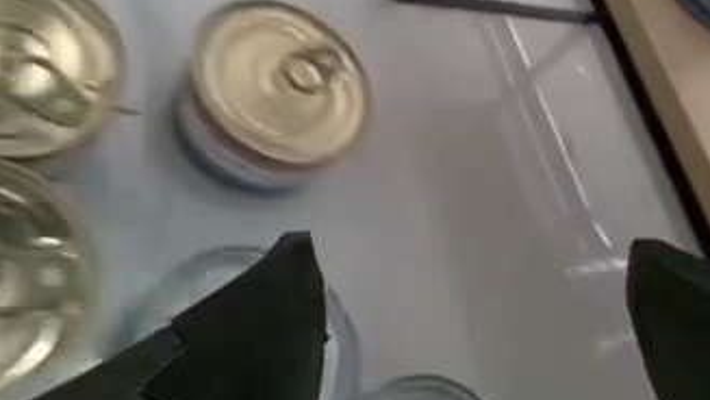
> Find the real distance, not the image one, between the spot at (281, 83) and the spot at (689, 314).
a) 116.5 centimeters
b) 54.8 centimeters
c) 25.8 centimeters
c) 25.8 centimeters
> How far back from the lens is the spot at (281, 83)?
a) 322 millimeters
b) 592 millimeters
a) 322 millimeters
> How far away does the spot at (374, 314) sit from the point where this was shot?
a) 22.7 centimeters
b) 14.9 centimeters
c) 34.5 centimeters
c) 34.5 centimeters
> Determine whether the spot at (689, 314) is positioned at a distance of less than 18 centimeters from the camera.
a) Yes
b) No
a) Yes
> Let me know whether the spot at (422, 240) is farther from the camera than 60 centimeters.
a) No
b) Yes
a) No
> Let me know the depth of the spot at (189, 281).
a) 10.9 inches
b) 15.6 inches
a) 10.9 inches
